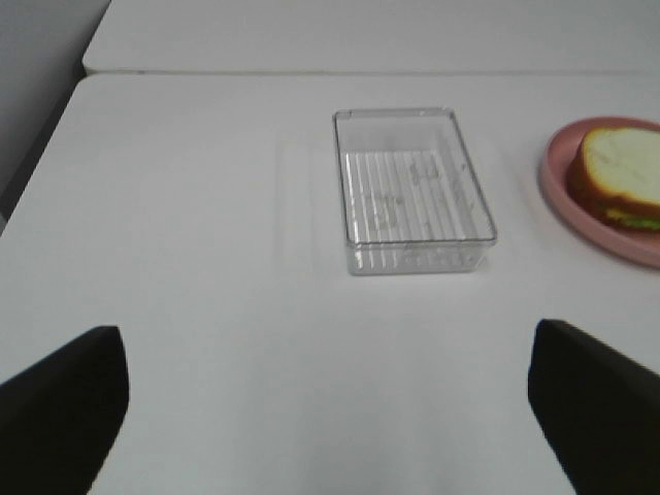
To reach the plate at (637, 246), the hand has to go right.
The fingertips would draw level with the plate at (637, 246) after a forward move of 32.1 cm.
